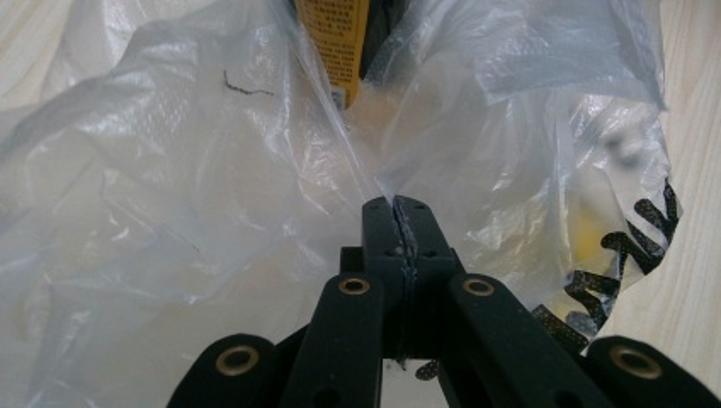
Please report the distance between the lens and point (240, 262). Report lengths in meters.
~0.163 meters
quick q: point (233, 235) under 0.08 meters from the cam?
No
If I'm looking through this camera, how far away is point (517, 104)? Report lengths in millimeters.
~173 millimeters
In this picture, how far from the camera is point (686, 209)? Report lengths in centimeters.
~18.4 centimeters
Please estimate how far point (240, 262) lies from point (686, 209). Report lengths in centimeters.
~21.9 centimeters
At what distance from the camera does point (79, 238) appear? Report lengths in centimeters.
~16.0 centimeters
